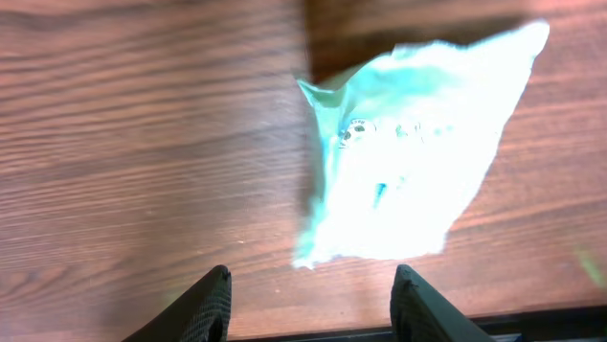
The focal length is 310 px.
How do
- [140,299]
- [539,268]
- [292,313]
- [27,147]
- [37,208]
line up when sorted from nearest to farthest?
[27,147]
[37,208]
[539,268]
[140,299]
[292,313]

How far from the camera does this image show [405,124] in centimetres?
11.4

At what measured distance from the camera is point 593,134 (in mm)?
142

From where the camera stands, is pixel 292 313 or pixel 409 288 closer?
pixel 409 288

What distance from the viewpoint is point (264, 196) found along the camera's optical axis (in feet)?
0.56

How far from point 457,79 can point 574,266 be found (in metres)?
0.23

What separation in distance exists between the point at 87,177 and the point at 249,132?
9.0 centimetres

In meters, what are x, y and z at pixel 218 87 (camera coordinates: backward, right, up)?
(-0.121, -0.033, 0.032)

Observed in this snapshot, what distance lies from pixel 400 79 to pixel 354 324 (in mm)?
295

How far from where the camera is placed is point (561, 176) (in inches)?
6.40

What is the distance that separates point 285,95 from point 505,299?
0.30 metres

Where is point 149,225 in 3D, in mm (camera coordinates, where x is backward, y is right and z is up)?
(-189, -93, -33)

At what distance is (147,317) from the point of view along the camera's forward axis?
303 millimetres

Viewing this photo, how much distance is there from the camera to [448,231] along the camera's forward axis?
0.20 meters

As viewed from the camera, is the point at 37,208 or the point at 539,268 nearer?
the point at 37,208

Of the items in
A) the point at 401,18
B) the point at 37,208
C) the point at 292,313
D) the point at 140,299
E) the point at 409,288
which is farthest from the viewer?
the point at 292,313

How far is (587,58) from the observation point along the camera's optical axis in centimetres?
11.5

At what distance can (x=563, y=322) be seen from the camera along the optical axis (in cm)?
31.1

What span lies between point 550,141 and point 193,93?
162mm

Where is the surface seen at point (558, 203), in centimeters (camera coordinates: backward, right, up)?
(-18.0, 15.0, -1.9)

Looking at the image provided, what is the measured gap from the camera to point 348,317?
311mm

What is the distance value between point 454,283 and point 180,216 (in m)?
0.22
